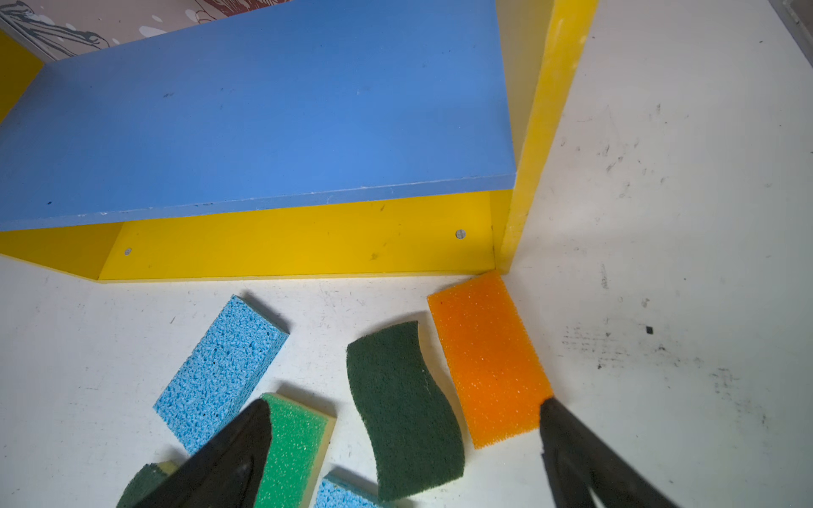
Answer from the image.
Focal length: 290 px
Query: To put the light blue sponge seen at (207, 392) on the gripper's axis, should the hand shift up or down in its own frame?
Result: Down
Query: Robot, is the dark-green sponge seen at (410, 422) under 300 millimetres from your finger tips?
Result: Yes
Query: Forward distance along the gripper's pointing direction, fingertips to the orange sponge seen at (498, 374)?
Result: 94 millimetres
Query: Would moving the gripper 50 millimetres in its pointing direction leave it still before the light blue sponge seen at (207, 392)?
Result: Yes
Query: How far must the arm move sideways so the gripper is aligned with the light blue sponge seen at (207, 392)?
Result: Left by 185 millimetres
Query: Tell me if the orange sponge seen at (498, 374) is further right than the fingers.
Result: Yes
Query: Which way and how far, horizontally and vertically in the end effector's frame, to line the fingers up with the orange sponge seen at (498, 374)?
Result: Right by 74 millimetres, down by 93 millimetres
